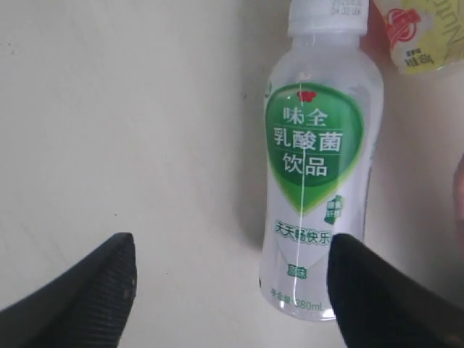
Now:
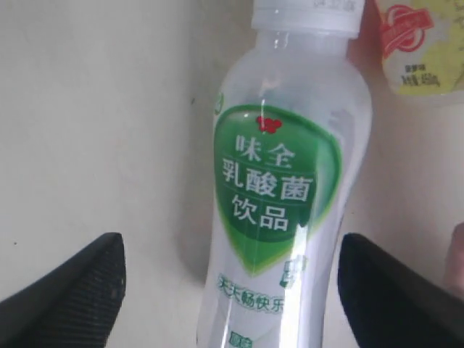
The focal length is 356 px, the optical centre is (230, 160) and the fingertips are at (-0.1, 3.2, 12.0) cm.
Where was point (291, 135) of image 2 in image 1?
[323, 102]
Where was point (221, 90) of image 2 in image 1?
[269, 79]
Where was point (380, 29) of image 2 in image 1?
[385, 28]
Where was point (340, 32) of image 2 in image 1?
[352, 30]
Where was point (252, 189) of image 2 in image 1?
[298, 146]
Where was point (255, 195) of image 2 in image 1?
[301, 150]
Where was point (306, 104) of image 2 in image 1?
[332, 79]
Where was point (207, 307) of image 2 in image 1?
[268, 250]
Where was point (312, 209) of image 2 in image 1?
[345, 156]
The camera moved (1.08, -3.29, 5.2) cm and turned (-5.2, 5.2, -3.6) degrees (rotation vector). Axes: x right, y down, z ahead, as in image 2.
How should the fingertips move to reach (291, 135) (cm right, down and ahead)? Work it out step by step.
In image 1: (323, 102)
Lens distortion: small
Corrected for the turn = (323, 102) rotated by (5.2, -5.2, 3.6) degrees = (295, 75)
Shift in y = 75 - 135 = -60 px
Pixels from centre = 75 - 160 = -85 px
Depth = (focal length × move down - pixels from centre × move ahead) / shift = (356 × (-3.29) - (-85) × 5.2) / (-60) = (-1171.24 - (-442)) / (-60) = -729.24 / (-60) = 12.2 cm
Right of the camera = (x - centre x) × depth / focal length = (291 - 230) × 12.2 / 356 = 2.1 cm
Down from the camera = (y - centre y) × depth / focal length = (135 - 160) × 12.2 / 356 = -0.9 cm
From the fingertips = (right, down, depth) - fingertips = (2.1, -0.9, 12.2) - (-0.1, 3.2, 12.0) = (2.2, -4.1, 0.2) cm
Between the fingers? no
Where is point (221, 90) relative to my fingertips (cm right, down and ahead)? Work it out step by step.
In image 1: (269, 79)
Lens distortion: small
Corrected for the turn = (269, 79) rotated by (5.2, -5.2, 3.6) degrees = (243, 47)
Shift in y = 47 - 90 = -43 px
Pixels from centre = 47 - 160 = -113 px
Depth = (focal length × move down - pixels from centre × move ahead) / shift = (356 × (-3.29) - (-113) × 5.2) / (-43) = (-1171.24 - (-587.6)) / (-43) = -583.64 / (-43) = 13.6 cm
Right of the camera = (x - centre x) × depth / focal length = (221 - 230) × 13.6 / 356 = -0.3 cm
Down from the camera = (y - centre y) × depth / focal length = (90 - 160) × 13.6 / 356 = -2.7 cm
From the fingertips = (right, down, depth) - fingertips = (-0.3, -2.7, 13.6) - (-0.1, 3.2, 12.0) = (-0.2, -5.9, 1.6) cm
Between the fingers? no
